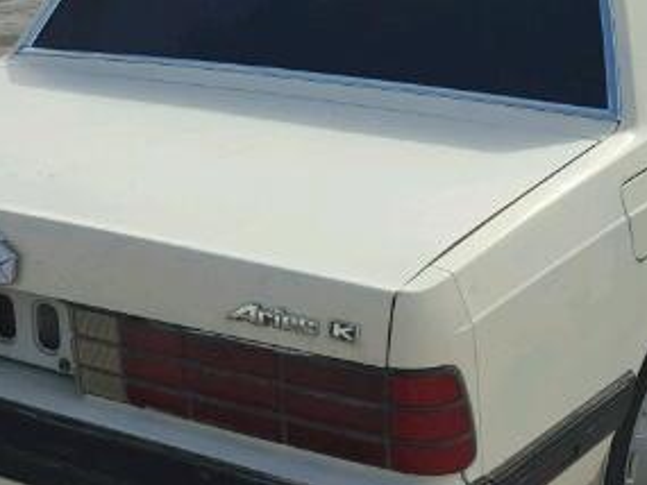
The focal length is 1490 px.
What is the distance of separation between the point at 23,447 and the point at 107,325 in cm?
28

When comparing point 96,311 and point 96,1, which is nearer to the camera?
point 96,311

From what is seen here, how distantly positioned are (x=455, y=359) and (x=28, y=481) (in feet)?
2.75

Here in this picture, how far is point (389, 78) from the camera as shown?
10.8 feet

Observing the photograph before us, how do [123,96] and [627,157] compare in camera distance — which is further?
[123,96]

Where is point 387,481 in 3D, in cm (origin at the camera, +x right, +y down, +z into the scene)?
(10, 39, 247)

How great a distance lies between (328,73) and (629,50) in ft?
2.29

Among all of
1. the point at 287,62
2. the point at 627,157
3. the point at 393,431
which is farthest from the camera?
the point at 287,62

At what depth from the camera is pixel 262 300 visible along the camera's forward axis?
8.15ft

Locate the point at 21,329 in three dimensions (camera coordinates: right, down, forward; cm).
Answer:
(-57, 16, 284)

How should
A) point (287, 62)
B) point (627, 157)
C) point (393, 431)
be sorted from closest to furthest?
point (393, 431) < point (627, 157) < point (287, 62)

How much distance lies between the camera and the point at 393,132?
3.07 meters

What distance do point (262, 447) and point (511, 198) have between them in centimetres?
63

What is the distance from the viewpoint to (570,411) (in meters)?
2.73

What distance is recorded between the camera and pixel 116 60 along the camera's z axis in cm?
369

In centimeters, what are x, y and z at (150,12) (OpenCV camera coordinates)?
(-43, -58, 372)

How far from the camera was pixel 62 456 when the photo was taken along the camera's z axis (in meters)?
2.68

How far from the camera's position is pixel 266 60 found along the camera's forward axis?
11.4 feet

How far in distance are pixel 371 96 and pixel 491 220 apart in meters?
0.73

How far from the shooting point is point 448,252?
2.50 metres

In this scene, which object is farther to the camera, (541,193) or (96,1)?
(96,1)

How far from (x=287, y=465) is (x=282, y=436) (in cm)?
5
